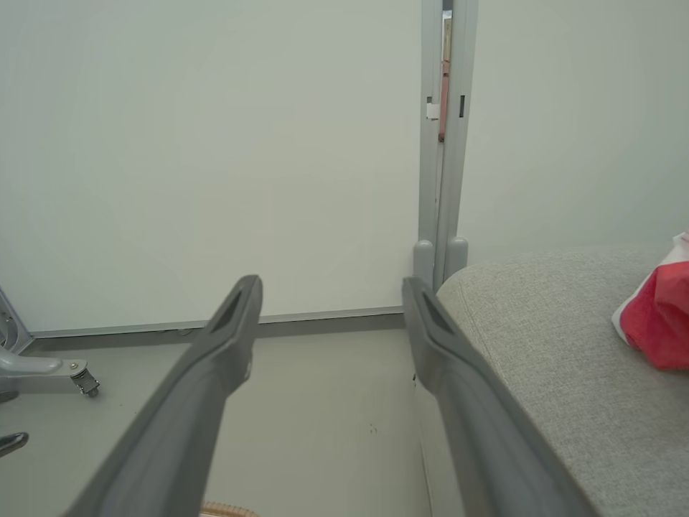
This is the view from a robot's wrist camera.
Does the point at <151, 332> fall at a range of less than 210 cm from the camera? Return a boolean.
true

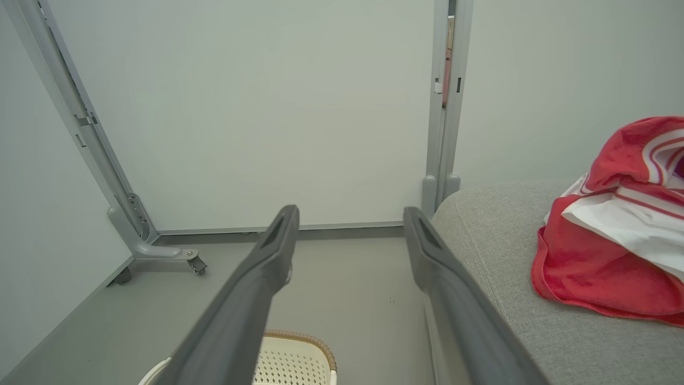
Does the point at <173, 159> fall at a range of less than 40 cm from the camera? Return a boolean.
false

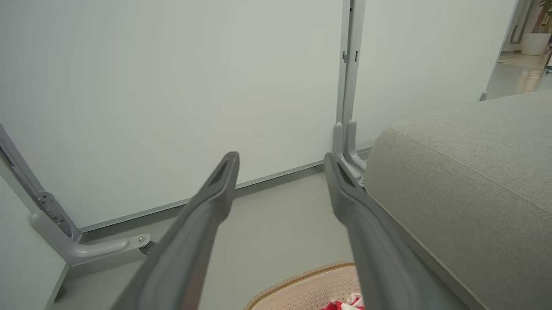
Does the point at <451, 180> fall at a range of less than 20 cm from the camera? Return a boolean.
false

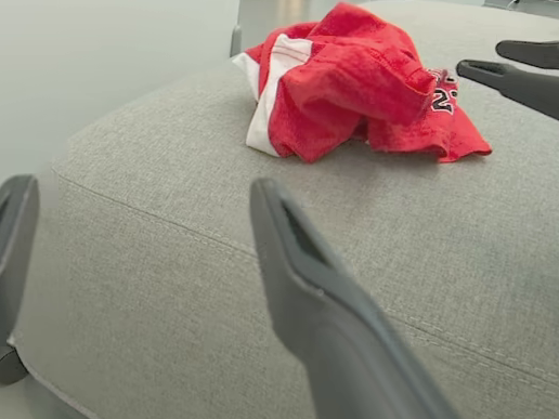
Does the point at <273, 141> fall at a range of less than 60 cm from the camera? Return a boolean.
true

